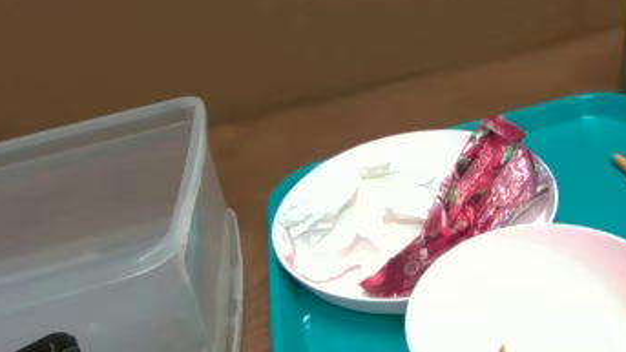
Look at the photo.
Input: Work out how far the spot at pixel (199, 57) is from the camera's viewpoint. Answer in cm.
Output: 60.3
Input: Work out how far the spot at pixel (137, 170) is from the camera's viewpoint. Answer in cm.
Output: 42.8
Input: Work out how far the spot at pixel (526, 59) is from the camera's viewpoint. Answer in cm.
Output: 59.4
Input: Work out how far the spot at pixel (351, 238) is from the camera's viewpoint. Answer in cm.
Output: 39.9
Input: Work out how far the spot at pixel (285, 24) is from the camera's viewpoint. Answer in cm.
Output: 58.8
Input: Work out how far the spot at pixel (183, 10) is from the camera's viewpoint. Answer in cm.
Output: 57.8
